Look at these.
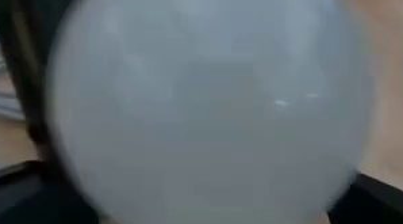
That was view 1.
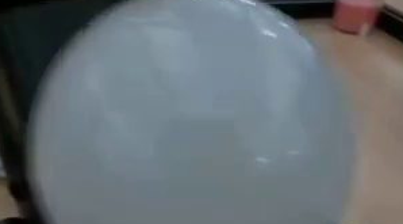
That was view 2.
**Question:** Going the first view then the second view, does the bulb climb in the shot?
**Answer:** No

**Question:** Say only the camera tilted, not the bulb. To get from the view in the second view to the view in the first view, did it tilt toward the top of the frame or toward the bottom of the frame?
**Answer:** Toward the bottom of the frame

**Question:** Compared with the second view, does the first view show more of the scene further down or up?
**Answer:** Down

